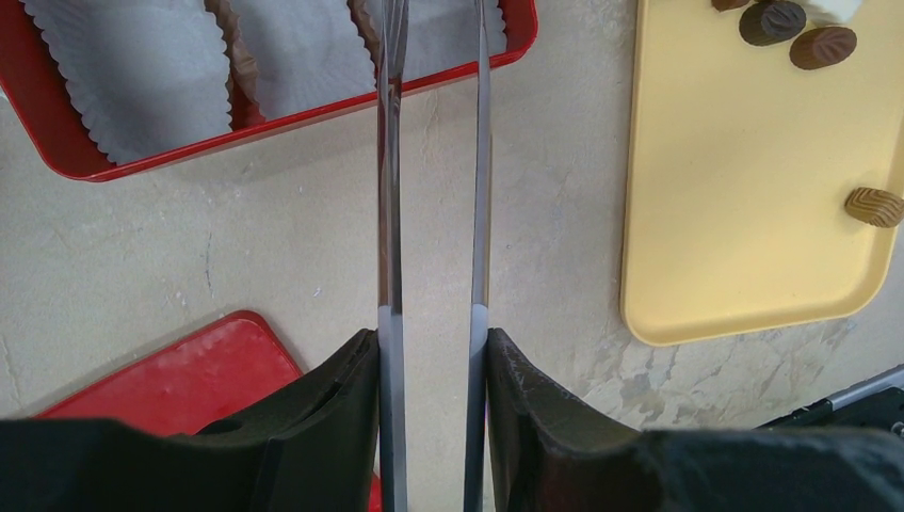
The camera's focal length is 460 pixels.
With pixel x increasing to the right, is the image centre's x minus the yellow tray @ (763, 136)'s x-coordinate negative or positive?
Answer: negative
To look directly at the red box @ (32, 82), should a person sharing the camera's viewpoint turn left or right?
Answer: left
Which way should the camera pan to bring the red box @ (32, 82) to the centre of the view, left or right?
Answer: left
